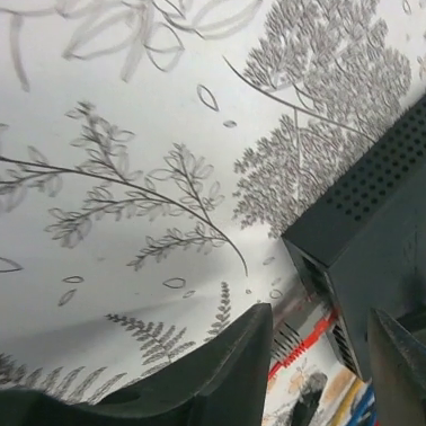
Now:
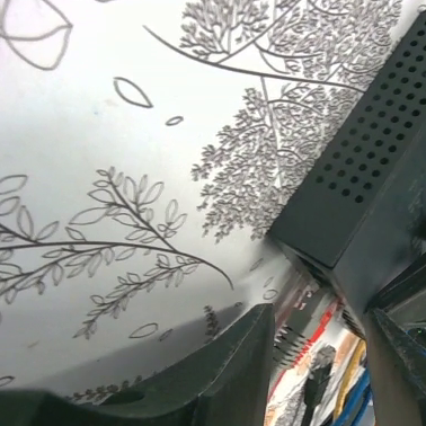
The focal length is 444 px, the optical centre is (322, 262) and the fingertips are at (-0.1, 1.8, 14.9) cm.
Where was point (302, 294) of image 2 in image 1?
[303, 302]
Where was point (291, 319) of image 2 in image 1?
[289, 318]
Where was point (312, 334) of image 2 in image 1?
[306, 336]
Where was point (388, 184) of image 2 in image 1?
[382, 211]
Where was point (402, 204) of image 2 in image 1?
[396, 234]
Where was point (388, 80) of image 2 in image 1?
[394, 135]
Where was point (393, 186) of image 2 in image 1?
[388, 212]
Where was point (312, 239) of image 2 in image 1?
[316, 243]
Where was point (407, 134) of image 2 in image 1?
[402, 175]
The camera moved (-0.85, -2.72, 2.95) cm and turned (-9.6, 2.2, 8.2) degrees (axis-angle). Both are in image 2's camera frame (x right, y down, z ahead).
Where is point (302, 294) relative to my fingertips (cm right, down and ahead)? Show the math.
In image 1: (303, 302)
Lens distortion: small
With the camera's turn undone = (303, 302) rotated by (9.6, -2.2, -8.2) degrees = (287, 231)
Shift in y = 231 − 294 = -63 px
Pixels from centre = 231 − 262 = -31 px
Depth = (focal length × move down − pixels from centre × move ahead) ÷ shift = (444 × (-2.72) − (-31) × 2.95) ÷ (-63) = (-1207.68 − (-91.45)) ÷ (-63) = -1116.23 ÷ (-63) = 17.7 cm
Right of the camera = (x − centre x) × depth ÷ focal length = (302 − 322) × 17.7 ÷ 444 = -0.8 cm
Down from the camera = (y − centre y) × depth ÷ focal length = (294 − 262) × 17.7 ÷ 444 = 1.3 cm
Offset = (right, down, depth) − fingertips = (-0.8, 1.3, 17.7) − (-0.1, 1.8, 14.9) = (-0.7, -0.5, 2.8) cm
Would closing now pinch that exact spot? no
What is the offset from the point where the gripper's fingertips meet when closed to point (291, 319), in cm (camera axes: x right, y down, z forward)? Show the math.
In image 1: (289, 318)
Lens distortion: small
With the camera's turn undone = (289, 318) rotated by (9.6, -2.2, -8.2) degrees = (275, 249)
Shift in y = 249 − 319 = -70 px
Pixels from centre = 249 − 262 = -13 px
Depth = (focal length × move down − pixels from centre × move ahead) ÷ shift = (444 × (-2.72) − (-13) × 2.95) ÷ (-70) = (-1207.68 − (-38.35)) ÷ (-70) = -1169.33 ÷ (-70) = 16.7 cm
Right of the camera = (x − centre x) × depth ÷ focal length = (291 − 322) × 16.7 ÷ 444 = -1.2 cm
Down from the camera = (y − centre y) × depth ÷ focal length = (319 − 262) × 16.7 ÷ 444 = 2.1 cm
Offset = (right, down, depth) − fingertips = (-1.2, 2.1, 16.7) − (-0.1, 1.8, 14.9) = (-1.1, 0.3, 1.8) cm
Would closing now pinch that exact spot? maybe
